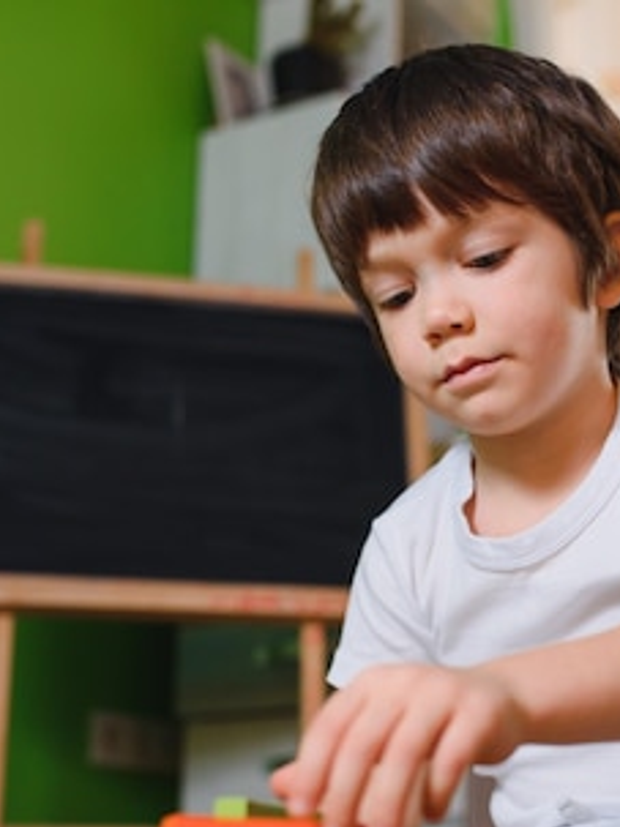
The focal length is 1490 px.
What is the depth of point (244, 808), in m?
0.555
